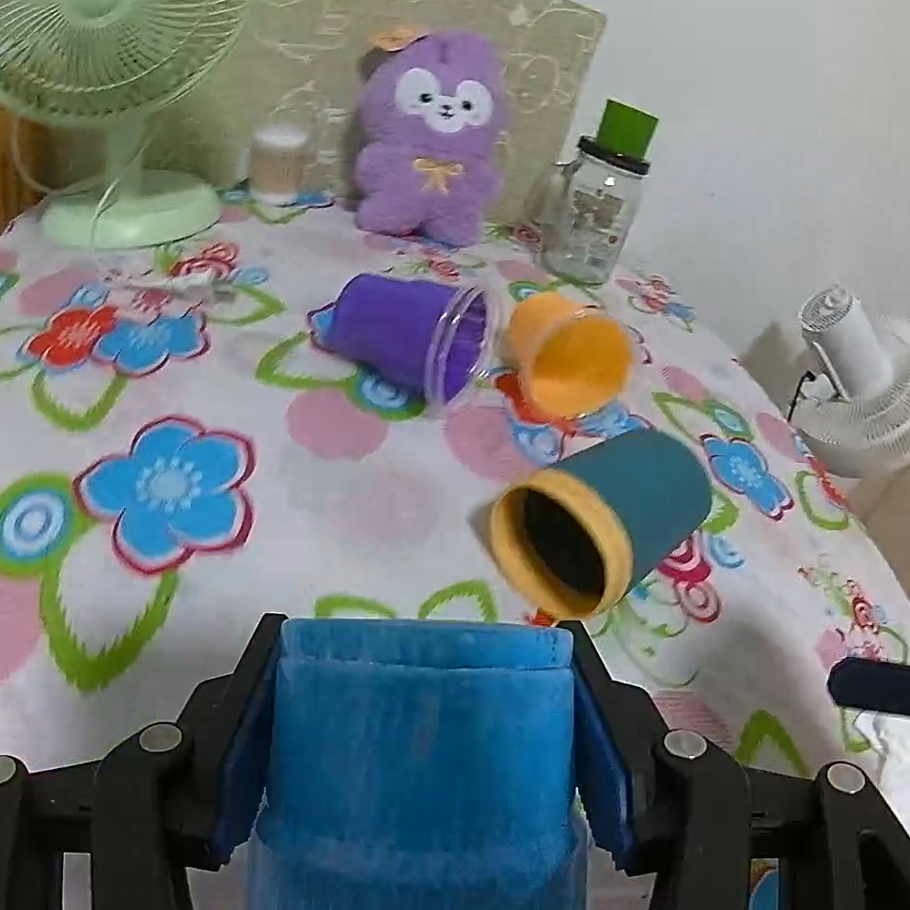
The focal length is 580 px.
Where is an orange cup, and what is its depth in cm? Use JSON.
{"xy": [570, 354], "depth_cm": 35.6}
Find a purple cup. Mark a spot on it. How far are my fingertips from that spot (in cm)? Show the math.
Where the fingertips would meet: pixel (415, 630), depth ≈ 13.1 cm
Purple cup: pixel (423, 333), depth ≈ 28.8 cm
Ahead = object depth − fingertip depth = 28.8 − 13.1 = 15.7 cm
Right of the fingertips ≈ 0.4 cm
Down from the fingertips ≈ -10.9 cm
Straight-line distance = √(ahead² + right² + down²) = √(15.7² + 0.4² + (-10.9)²) = 19.1 cm
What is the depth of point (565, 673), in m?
0.084
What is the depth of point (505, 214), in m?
0.615
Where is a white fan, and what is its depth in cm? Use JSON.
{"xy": [883, 414], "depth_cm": 61.5}
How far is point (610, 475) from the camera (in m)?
0.233
